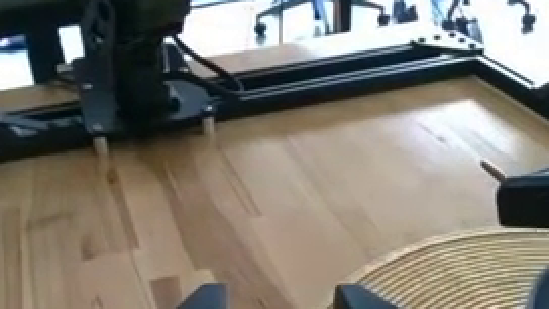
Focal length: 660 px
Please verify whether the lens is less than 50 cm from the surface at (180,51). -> no
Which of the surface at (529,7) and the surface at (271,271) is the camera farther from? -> surface at (529,7)
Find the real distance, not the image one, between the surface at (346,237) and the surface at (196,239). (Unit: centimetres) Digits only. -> 11.3
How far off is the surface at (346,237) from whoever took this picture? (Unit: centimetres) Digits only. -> 49.5
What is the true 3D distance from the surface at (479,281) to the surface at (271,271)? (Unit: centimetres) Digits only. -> 14.0
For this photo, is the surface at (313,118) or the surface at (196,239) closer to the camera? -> surface at (196,239)
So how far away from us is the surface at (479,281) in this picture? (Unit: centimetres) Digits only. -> 44.5
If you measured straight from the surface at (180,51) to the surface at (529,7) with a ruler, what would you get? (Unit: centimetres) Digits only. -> 326.9
